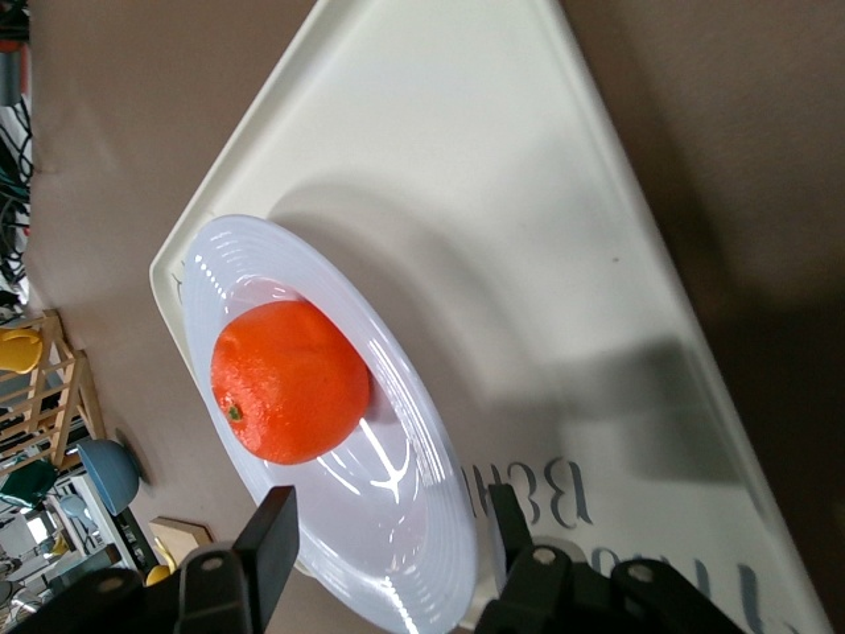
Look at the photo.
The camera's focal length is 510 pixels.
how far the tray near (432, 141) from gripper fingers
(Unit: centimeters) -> Roughly 12.1 cm.
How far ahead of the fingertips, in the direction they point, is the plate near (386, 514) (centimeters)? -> About 9.1 cm.
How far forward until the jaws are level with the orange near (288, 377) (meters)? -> Roughly 0.045 m ahead of the tips.
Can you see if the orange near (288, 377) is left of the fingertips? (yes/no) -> yes
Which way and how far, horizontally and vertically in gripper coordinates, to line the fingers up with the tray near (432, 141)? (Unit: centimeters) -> Go 1.3 cm right and 11.8 cm up.
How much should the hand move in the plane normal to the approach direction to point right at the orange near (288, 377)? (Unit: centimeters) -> Go 4.4 cm left and 3.2 cm up.
